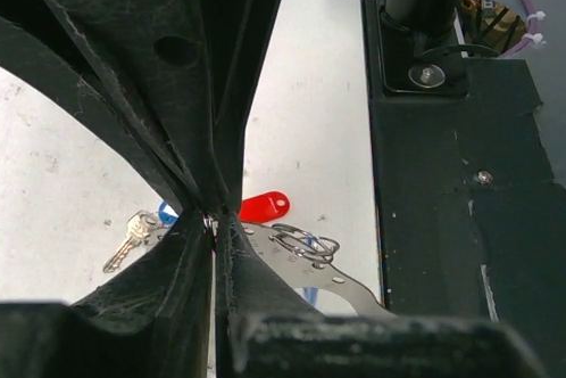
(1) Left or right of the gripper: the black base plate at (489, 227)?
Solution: Right, no doubt.
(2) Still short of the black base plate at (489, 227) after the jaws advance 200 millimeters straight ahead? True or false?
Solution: false
